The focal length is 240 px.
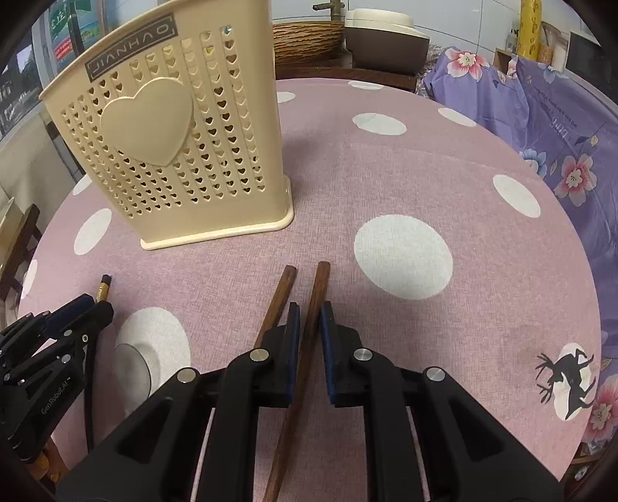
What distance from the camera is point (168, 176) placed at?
11.6cm

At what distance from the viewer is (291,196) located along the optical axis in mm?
181

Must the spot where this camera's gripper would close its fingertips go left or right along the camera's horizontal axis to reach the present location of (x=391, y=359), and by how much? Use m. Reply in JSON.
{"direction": "right", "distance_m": 0.043}

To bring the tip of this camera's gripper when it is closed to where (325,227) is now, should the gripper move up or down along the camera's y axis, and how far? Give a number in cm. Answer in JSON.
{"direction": "up", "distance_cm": 5.2}

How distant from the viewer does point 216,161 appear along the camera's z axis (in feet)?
0.383

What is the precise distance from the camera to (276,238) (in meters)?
0.163

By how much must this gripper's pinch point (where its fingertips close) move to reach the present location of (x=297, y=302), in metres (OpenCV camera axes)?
(-0.008, -0.005, 0.005)

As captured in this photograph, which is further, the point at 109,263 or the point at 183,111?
the point at 109,263

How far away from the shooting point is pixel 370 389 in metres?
0.062

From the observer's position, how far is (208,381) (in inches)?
2.69

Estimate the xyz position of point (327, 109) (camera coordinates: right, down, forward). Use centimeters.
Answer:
(2.5, -20.1, 29.8)

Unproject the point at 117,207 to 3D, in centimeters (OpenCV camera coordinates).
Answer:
(-13.6, -2.9, 12.5)

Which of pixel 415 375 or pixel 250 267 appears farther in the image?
pixel 250 267

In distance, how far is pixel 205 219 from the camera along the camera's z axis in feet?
0.500

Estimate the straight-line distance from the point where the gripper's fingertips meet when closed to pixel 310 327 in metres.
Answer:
0.008

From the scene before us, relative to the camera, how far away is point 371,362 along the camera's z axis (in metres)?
0.074

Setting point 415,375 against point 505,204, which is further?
point 505,204

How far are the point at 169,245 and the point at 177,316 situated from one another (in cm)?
6.1

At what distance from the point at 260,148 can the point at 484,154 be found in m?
0.286

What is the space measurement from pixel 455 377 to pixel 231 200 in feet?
0.565

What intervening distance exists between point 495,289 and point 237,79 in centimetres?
19.7

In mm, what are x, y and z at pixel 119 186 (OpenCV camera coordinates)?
(-123, -41, 113)

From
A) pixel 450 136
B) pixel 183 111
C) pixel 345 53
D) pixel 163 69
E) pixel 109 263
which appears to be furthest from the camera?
pixel 345 53

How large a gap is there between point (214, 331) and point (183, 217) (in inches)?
3.12

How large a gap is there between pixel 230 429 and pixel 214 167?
123mm

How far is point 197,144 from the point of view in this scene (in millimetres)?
105

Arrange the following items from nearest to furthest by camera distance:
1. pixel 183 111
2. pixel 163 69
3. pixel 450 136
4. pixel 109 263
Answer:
pixel 163 69
pixel 183 111
pixel 109 263
pixel 450 136
